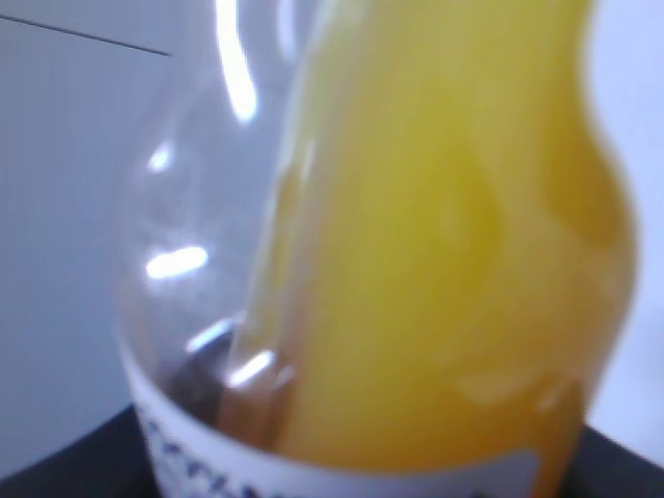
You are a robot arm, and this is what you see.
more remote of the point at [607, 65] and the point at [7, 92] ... point at [7, 92]
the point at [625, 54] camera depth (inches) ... 7.5
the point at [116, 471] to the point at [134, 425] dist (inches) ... 0.5
